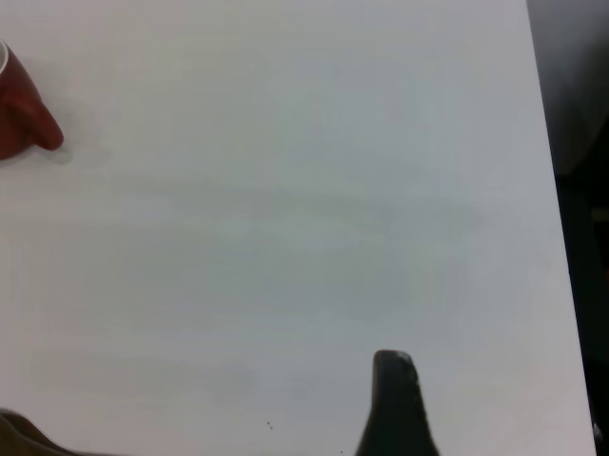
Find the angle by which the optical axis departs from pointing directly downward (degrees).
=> 30
